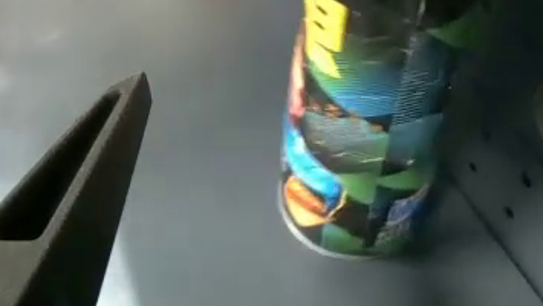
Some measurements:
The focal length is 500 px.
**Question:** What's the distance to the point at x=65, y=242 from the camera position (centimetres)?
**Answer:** Around 8.3cm.

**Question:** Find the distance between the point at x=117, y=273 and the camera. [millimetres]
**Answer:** Around 241mm.

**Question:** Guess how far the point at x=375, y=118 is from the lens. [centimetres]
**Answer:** Around 15.4cm.

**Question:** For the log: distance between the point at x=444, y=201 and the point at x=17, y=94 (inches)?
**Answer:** Around 10.0in.

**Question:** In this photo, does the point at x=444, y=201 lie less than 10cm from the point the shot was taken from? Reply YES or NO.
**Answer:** NO.

